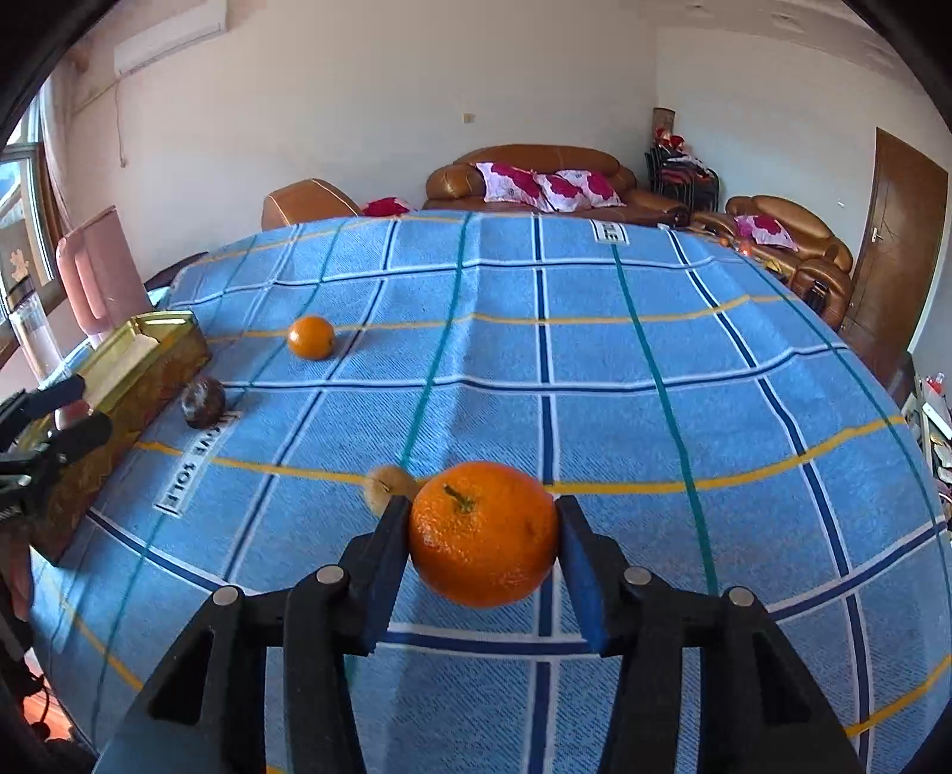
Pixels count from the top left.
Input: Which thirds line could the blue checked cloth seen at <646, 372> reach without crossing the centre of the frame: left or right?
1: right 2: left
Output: 1
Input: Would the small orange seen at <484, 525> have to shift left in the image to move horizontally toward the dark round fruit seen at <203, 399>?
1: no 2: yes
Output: 2
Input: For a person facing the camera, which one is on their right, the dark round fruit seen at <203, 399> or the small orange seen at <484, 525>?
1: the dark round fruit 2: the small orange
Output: 1
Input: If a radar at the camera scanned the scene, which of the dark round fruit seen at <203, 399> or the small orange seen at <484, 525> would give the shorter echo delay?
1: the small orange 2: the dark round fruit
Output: 1
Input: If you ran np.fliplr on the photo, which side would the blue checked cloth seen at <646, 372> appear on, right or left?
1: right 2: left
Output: 2
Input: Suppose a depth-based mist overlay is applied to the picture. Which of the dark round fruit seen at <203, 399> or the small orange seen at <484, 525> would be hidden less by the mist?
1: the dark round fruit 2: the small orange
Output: 2
